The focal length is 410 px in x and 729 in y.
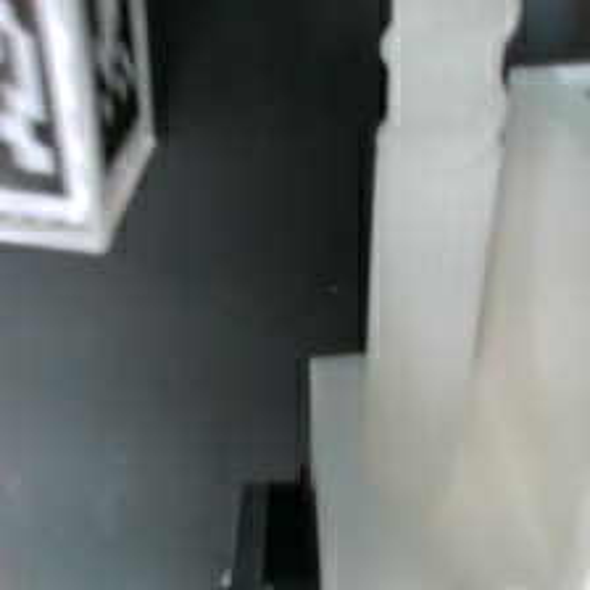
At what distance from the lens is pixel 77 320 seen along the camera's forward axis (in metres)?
0.115

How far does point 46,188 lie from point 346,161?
6.1 centimetres

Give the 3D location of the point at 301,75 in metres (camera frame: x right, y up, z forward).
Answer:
(0.001, 0.027, 0.093)

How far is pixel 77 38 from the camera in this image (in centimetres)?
6.3

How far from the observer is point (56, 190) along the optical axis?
70 millimetres

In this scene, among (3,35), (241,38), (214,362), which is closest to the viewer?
(3,35)

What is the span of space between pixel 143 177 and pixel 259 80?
0.032 m

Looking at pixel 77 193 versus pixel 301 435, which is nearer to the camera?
pixel 77 193

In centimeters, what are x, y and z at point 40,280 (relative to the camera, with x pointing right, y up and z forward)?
(-6.9, 0.1, 11.1)

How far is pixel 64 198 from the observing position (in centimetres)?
7.0

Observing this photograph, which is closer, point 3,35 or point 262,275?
point 3,35

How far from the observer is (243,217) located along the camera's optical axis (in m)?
0.104

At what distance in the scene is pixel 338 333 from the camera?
11.4cm

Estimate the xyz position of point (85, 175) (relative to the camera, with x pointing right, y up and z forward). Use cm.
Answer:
(-3.5, 1.1, 6.9)

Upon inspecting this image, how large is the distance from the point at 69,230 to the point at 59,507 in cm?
8.9

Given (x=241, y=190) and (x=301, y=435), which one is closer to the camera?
(x=241, y=190)

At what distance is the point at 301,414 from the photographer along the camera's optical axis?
0.405ft

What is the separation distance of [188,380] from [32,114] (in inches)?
2.48

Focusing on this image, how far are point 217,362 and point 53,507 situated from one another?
0.067m

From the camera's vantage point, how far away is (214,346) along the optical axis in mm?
116

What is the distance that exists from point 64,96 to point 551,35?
95 mm

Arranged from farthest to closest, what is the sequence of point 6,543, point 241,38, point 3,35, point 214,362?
point 6,543, point 214,362, point 241,38, point 3,35

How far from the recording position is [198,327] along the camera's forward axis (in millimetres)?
115
